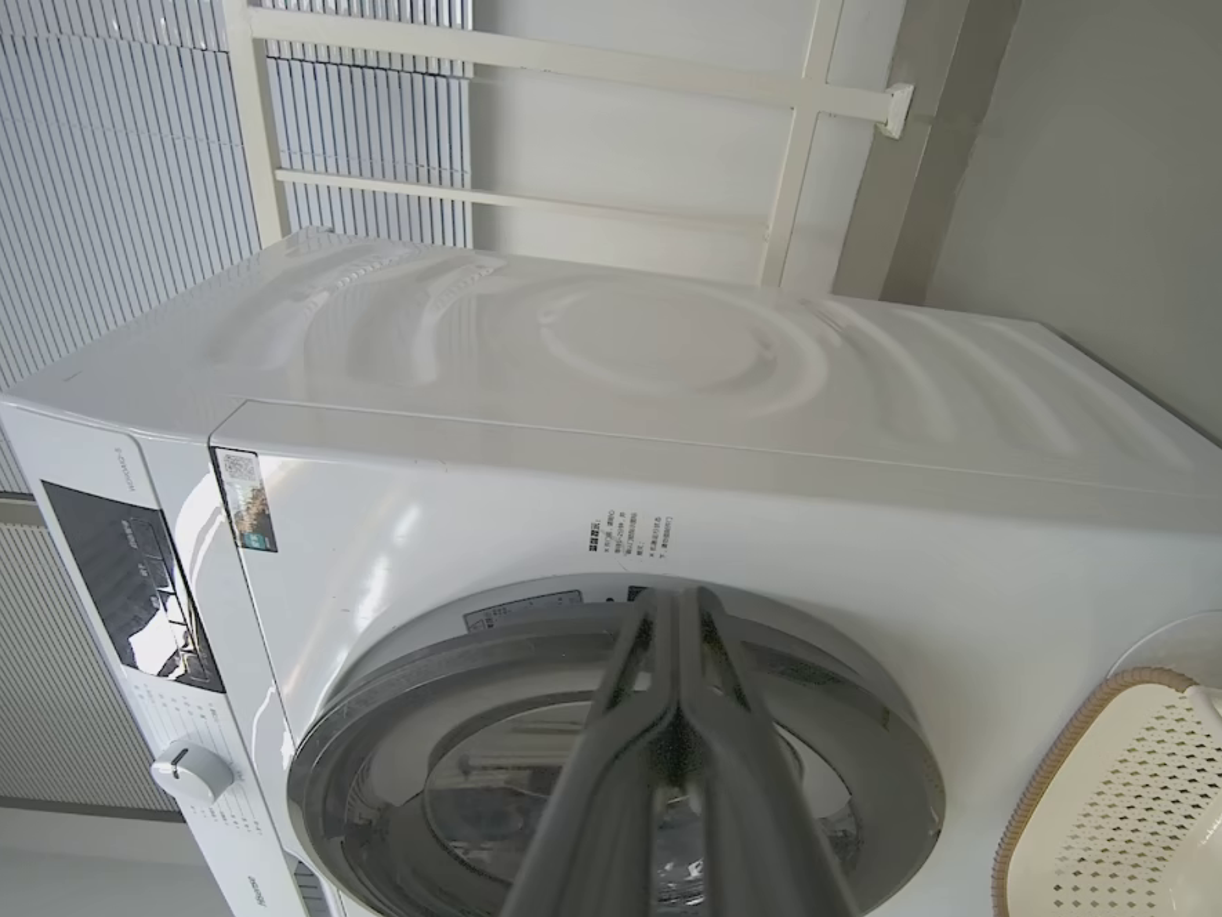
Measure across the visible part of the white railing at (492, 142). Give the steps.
Real size: about 84.9 cm
Edge pixels: (243, 142), (811, 142)
Size in pixels = 811 - 243 = 568 px
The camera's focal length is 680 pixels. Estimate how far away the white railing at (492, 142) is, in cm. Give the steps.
Distance from the camera = focal length * real size / size in pixels = 680 * 84.9 / 568 = 101.6 cm
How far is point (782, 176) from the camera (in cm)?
105.9
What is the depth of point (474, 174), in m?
1.081
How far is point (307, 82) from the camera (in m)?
1.006
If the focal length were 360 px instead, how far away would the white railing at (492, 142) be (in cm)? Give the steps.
Distance from the camera = focal length * real size / size in pixels = 360 * 84.9 / 568 = 53.8 cm
